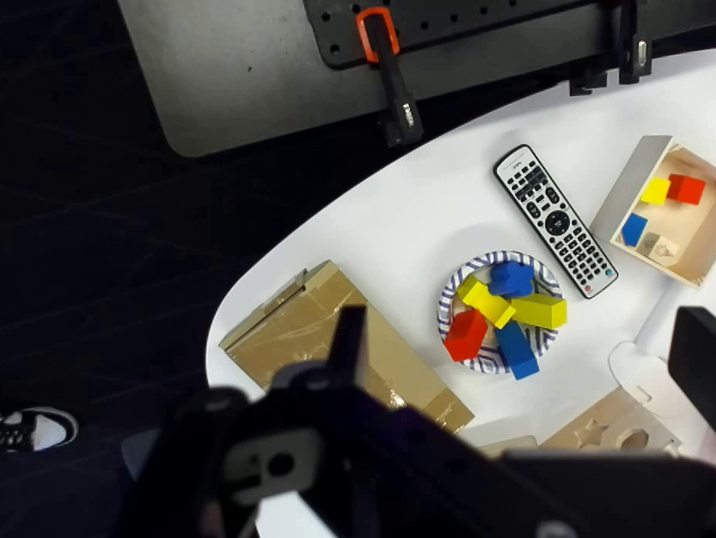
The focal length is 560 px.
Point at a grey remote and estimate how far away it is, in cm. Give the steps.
Pixel: (520, 172)
Endpoints: (507, 154), (604, 288)
Apparent size = √((604 − 507)² + (288 − 154)²) = 165 px
Actual size ≈ 20.4 cm
Distance = focal length × actual size ÷ apparent size = 560 × 20.4 ÷ 165 = 69.2 cm
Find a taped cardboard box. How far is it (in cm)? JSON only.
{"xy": [282, 335], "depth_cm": 61.2}
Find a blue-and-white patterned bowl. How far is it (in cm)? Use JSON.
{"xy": [487, 364], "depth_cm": 67.7}
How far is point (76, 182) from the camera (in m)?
1.337
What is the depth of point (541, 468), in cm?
9.3
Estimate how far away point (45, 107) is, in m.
1.288
